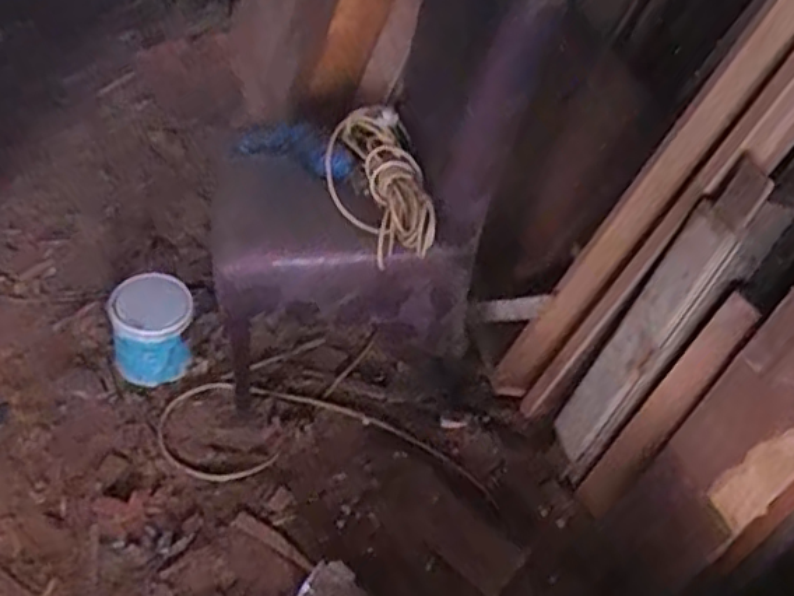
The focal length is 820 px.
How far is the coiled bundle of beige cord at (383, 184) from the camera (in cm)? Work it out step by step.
Edges: (358, 108), (421, 256)
Physical size ≈ 32.1 cm
Size in the image = √((421 − 358)² + (256 − 108)²) = 161 px
Depth = focal length × physical size / size in the image = 820 × 32.1 / 161 = 163.5 cm
